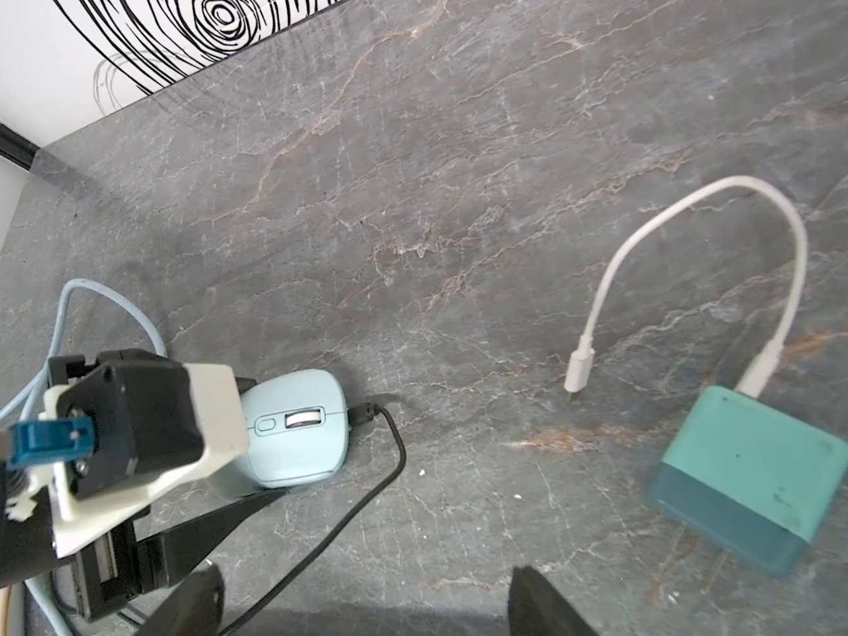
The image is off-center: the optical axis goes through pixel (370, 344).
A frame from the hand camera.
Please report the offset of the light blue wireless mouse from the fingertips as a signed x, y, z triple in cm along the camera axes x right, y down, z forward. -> (-3.7, -1.9, 13.9)
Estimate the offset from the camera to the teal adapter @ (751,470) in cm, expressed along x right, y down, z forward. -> (12.6, 3.9, 14.2)
